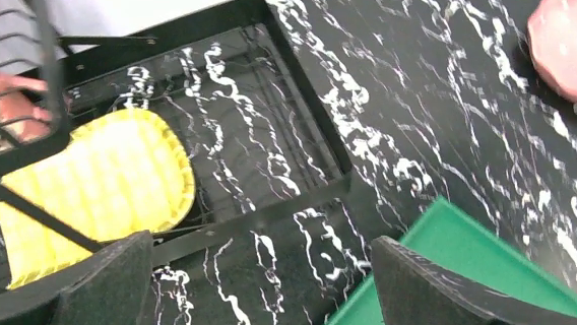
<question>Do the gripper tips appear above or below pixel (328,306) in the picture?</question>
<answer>Above</answer>
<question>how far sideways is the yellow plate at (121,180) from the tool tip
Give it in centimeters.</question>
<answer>Left: 16.8 centimeters</answer>
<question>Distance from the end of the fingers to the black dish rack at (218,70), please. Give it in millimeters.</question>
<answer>439 millimeters</answer>
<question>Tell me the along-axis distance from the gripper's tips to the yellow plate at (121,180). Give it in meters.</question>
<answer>0.220 meters</answer>
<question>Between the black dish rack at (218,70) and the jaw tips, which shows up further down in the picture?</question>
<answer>The jaw tips</answer>
